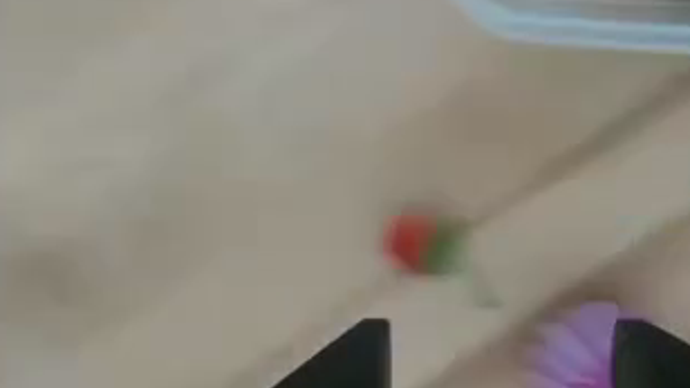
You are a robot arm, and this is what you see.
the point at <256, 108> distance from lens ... 0.30 m
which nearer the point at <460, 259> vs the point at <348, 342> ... The point at <348, 342>
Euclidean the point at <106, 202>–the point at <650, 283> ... 0.23 m
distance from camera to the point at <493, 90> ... 0.29 m
